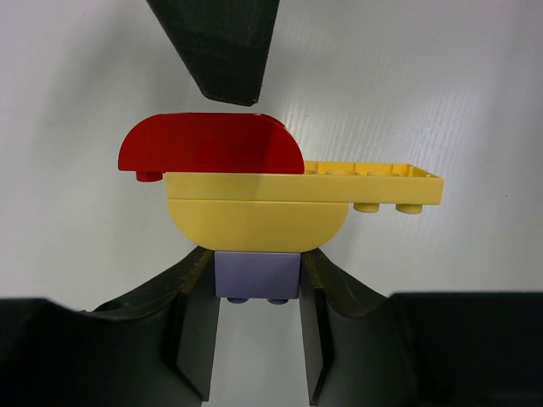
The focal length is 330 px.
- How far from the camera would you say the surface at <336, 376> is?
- About 6.4 cm.
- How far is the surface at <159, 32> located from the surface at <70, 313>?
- About 26.2 cm.
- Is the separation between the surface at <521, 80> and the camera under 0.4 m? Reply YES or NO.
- YES.
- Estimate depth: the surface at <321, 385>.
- About 7.5 cm.
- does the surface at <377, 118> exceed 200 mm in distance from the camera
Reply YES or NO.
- YES.
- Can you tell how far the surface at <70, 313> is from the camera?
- About 4.0 cm.
